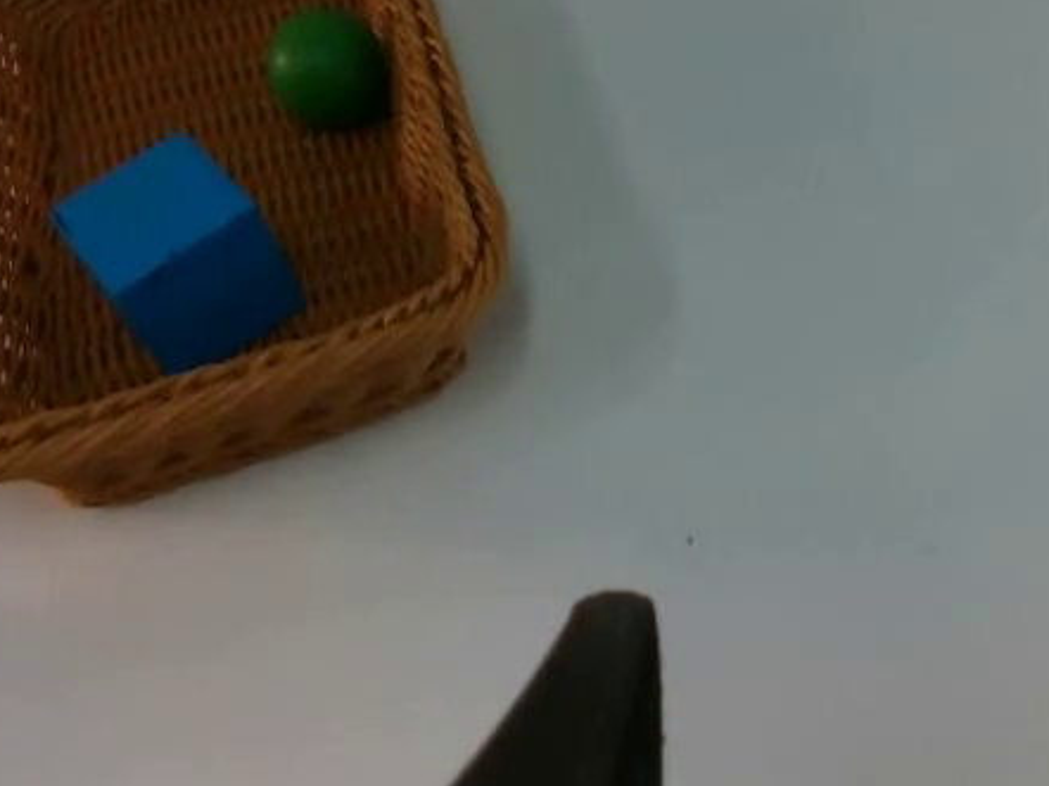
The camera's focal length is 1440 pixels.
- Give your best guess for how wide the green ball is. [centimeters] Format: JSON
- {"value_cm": 4.2}
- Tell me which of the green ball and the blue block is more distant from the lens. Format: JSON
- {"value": "green ball"}
